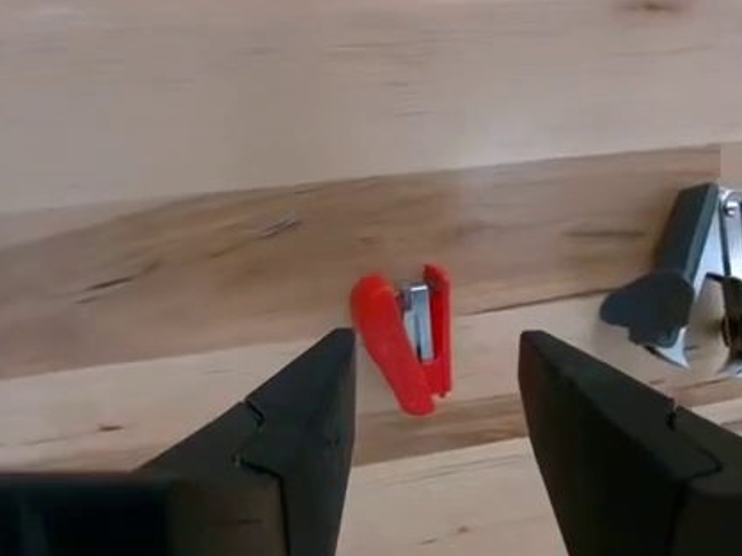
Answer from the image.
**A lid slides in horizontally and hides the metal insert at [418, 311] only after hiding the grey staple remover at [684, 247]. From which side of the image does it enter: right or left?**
right

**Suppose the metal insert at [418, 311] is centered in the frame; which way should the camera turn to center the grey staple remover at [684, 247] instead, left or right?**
right

